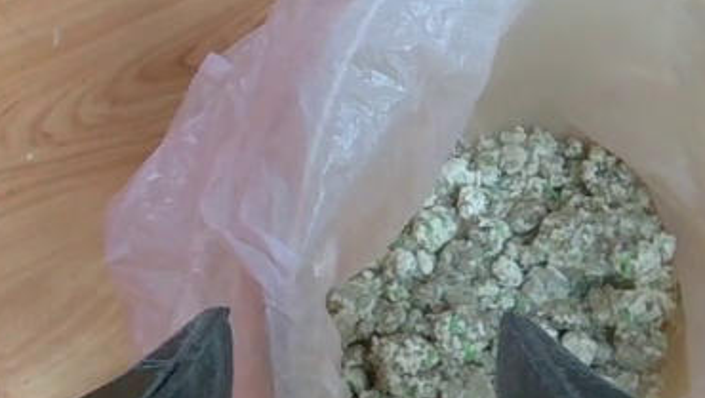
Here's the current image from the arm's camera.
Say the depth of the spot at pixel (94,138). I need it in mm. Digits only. 378
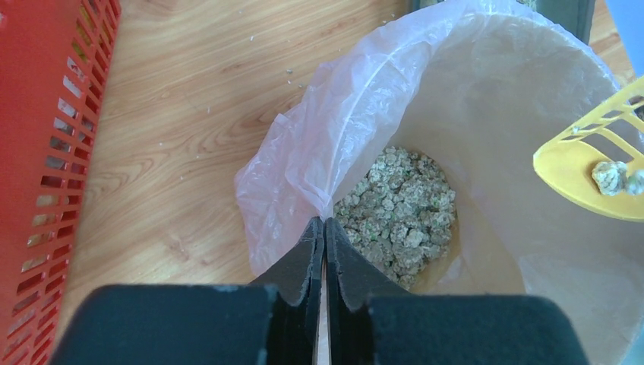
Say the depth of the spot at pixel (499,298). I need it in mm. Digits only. 33
